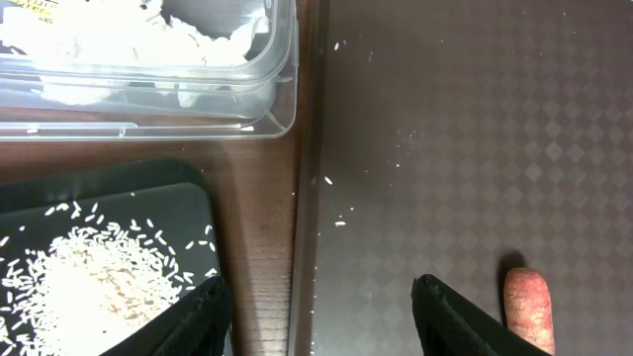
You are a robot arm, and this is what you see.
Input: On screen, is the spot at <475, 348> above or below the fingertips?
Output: Below
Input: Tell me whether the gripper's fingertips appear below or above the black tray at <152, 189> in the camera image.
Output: Below
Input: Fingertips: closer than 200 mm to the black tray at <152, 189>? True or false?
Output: True
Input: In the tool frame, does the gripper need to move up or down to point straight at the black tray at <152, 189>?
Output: Down
